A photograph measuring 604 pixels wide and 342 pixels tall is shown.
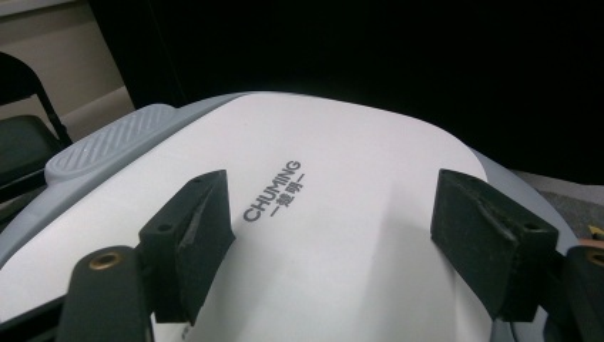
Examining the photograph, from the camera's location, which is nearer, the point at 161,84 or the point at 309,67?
the point at 309,67

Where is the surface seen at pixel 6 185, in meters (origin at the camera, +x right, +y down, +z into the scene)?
(-0.803, 0.040, 0.834)

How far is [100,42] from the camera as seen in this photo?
1.46 m

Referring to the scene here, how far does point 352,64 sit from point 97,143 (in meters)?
1.08

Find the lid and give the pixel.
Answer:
(342, 156)

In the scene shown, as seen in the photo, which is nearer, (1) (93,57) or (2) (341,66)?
(2) (341,66)

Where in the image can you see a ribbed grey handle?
[107, 146]

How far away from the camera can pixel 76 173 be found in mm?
124

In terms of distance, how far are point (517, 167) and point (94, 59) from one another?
188.9 centimetres

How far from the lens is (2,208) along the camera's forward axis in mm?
1255

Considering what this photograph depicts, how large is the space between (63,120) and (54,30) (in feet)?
1.27

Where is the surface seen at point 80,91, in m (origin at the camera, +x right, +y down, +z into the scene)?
(-1.051, -0.376, 1.453)

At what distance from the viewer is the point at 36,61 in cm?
125.8

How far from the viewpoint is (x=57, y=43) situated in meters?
1.30

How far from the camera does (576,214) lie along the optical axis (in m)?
1.47

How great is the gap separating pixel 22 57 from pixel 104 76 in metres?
0.34

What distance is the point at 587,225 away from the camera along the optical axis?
1.42m

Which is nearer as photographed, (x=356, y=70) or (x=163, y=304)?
(x=163, y=304)

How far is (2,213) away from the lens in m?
1.24
